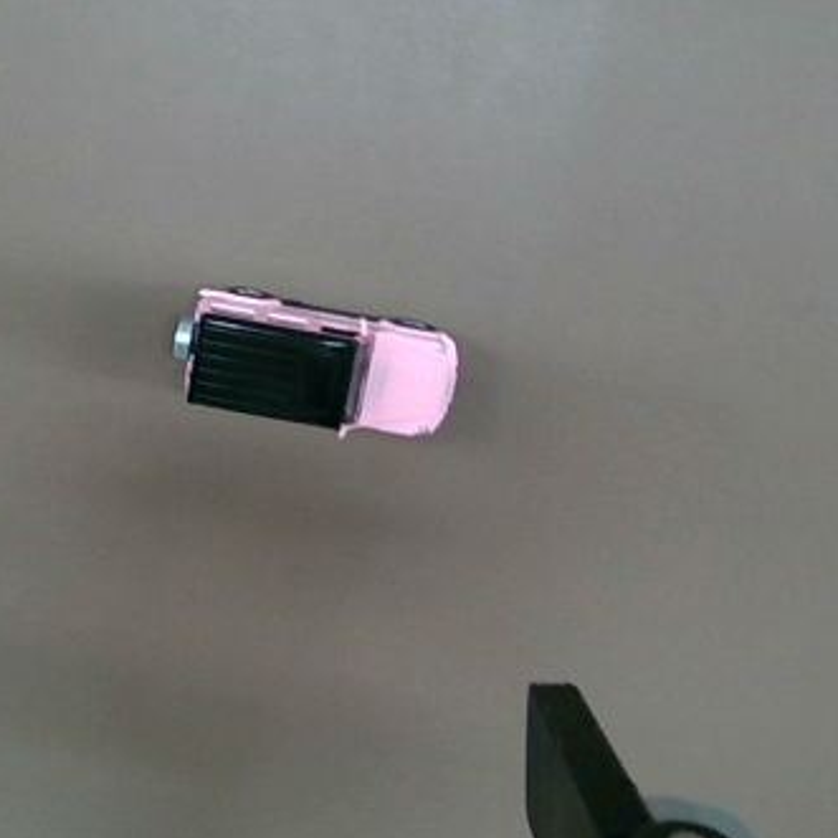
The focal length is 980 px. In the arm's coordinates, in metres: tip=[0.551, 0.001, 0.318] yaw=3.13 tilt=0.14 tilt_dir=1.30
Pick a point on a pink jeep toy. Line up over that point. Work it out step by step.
Pink jeep toy: pixel (269, 358)
Where the gripper would land: (300, 331)
Offset right in the image ≈ -0.014 m
Offset up in the image ≈ -0.012 m
Image right, in the arm's axes = (cos(yaw), sin(yaw)) = (cos(3.13), sin(3.13)) = (-1.000, 0.012)
Image up, in the arm's axes = (-sin(yaw), cos(yaw)) = (-0.012, -1.000)
Move = offset right * image right + offset up * image up = -0.014 * (-1.000, 0.012) + (-0.012) * (-0.012, -1.000) = (0.014, 0.012) m
Goal = tip + move = (0.551, 0.001) + (0.014, 0.012) = (0.565, 0.013) m
Distance to move = sqrt(0.014^2 + 0.012^2) = 0.018 m
Already lined up (within 0.02 m)? 0.018 < 0.02, so yes
